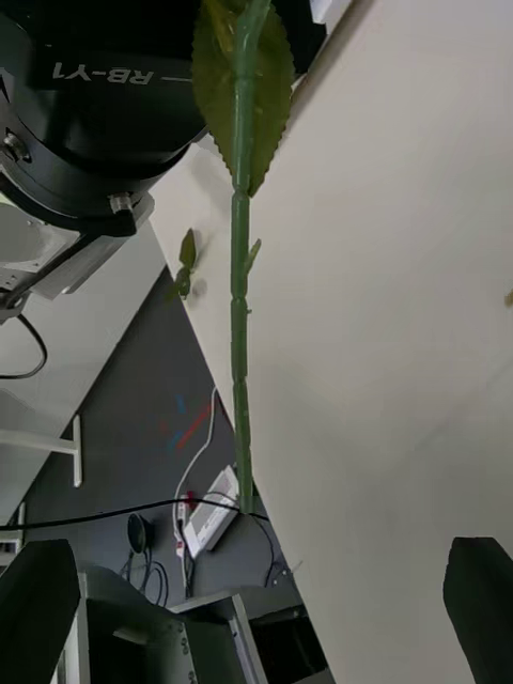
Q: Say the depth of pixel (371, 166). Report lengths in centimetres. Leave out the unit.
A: 41.0
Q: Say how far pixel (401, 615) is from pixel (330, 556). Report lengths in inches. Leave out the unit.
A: 2.5
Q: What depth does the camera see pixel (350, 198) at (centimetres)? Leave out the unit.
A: 41.9
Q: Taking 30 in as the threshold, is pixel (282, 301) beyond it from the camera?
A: No.
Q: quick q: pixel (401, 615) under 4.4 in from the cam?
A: No.
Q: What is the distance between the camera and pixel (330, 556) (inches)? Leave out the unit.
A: 12.3
